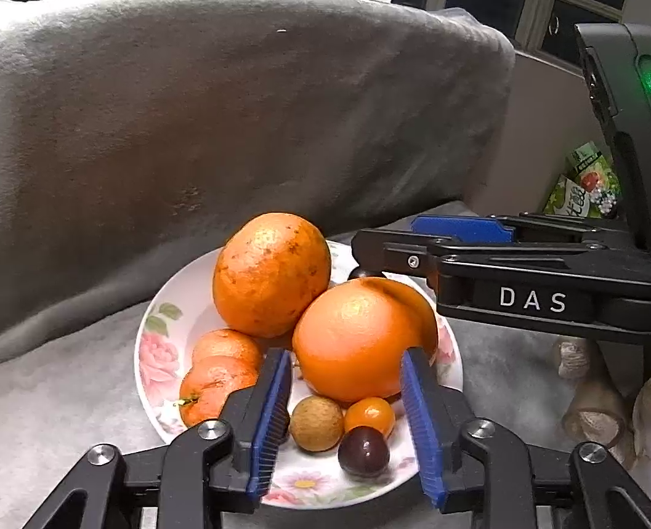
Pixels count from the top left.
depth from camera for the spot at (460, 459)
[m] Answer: I'd say 0.067 metres.
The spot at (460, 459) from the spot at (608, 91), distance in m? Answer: About 0.111 metres.
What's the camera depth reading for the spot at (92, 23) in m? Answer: I'd estimate 0.125 metres.
